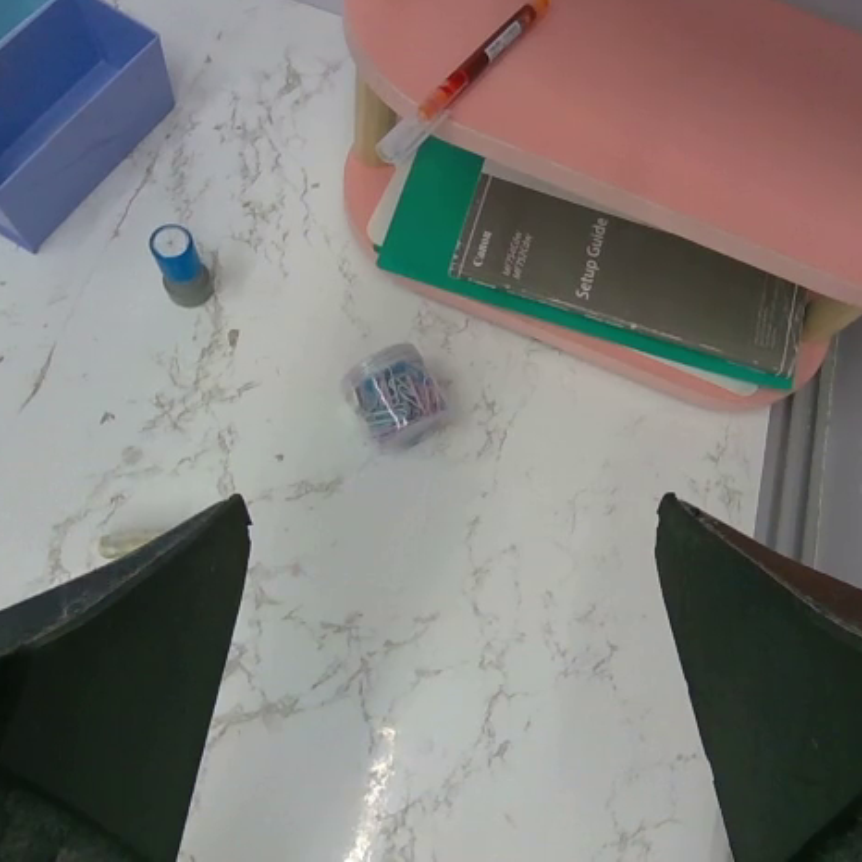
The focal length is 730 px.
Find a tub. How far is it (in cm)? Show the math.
Position in the image: (396, 393)
Edges: (362, 419), (432, 374)
Size in pixels = sqrt((432 - 362)**2 + (419 - 374)**2) = 83 px
Actual size ~ 5.5 cm
Distance from the camera = focal length * actual size / size in pixels = 730 * 5.5 / 83 = 48.4 cm
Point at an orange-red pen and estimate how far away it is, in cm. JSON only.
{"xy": [481, 56], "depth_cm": 37.3}
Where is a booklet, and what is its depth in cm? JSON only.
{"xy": [628, 280], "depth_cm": 52.6}
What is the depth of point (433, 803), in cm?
44.0
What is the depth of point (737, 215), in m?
0.373
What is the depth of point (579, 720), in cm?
46.8
